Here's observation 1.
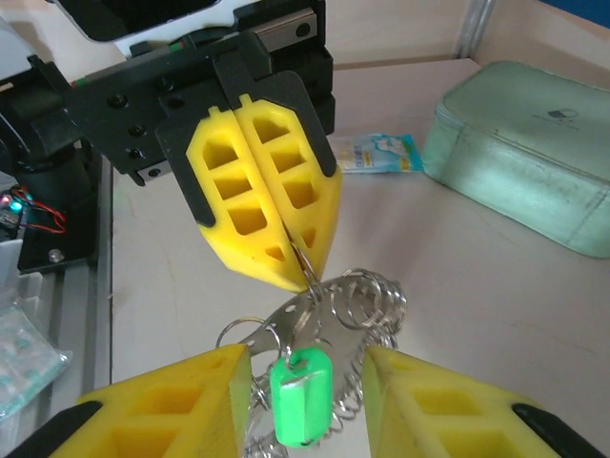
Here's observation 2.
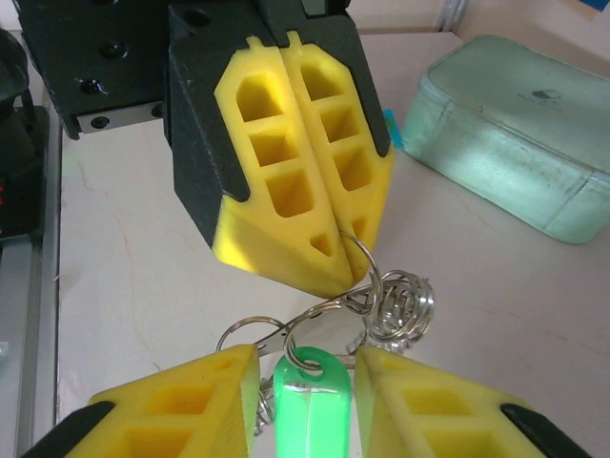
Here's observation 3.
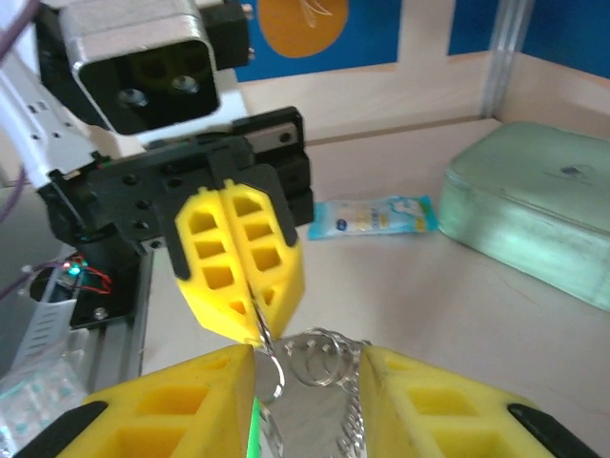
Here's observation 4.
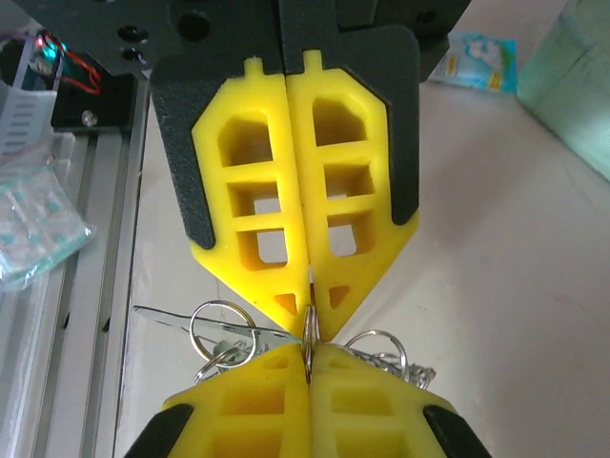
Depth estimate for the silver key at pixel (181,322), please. 28.0 cm.
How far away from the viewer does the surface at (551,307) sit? 30.7 cm.
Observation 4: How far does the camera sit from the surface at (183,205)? 8.1 cm.
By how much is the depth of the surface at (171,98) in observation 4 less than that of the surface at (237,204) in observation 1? 4.4 cm.
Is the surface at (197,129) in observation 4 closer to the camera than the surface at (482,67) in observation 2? Yes.
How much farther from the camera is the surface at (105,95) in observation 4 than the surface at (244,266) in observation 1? 22.6 cm.
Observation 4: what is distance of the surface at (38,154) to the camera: 32.4 cm.
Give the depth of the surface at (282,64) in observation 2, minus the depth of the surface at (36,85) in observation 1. -23.1 cm.
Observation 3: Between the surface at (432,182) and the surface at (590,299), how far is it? 28.2 cm.
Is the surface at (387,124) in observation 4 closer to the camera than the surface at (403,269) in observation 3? Yes.
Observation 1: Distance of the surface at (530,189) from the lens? 40.5 cm.
